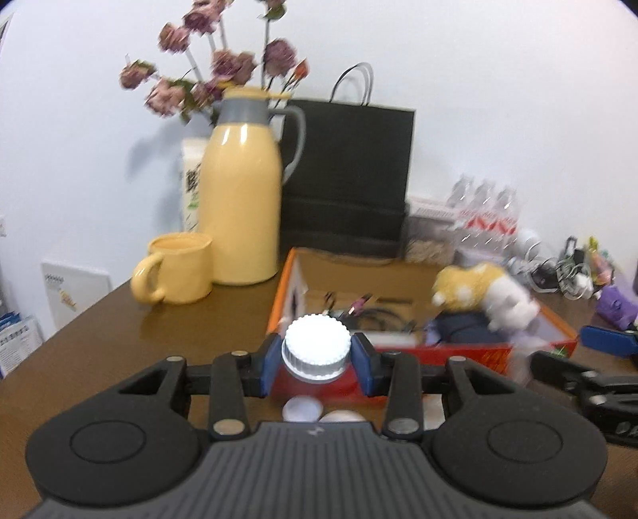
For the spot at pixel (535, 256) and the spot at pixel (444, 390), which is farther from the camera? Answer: the spot at pixel (535, 256)
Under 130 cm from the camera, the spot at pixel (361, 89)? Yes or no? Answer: yes
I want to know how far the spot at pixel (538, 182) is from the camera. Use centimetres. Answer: around 60.2 cm
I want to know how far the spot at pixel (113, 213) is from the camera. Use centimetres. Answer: around 71.2 cm
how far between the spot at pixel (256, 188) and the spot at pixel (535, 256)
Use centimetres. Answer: around 67.9 cm
